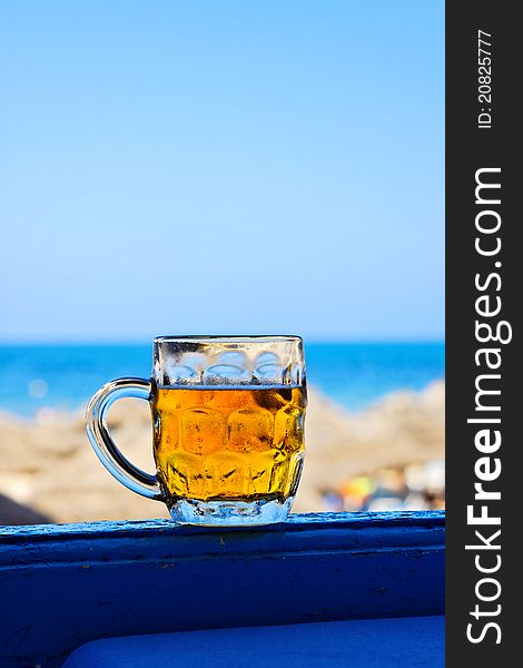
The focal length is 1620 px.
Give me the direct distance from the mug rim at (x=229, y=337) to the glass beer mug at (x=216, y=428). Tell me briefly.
Looks like 2.3 in.
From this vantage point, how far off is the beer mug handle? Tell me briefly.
Estimated at 40.0 in.
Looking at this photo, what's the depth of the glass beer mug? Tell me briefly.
I'd estimate 39.0 in.
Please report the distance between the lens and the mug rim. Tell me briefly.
39.8 in, roughly.
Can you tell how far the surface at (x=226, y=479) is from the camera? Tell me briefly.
I'd say 39.3 in.
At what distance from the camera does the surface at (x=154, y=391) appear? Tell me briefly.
Estimated at 40.4 in.
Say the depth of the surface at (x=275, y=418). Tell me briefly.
39.6 in, roughly.
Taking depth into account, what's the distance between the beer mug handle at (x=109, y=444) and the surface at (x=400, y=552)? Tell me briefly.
Around 7.7 in, point to point.
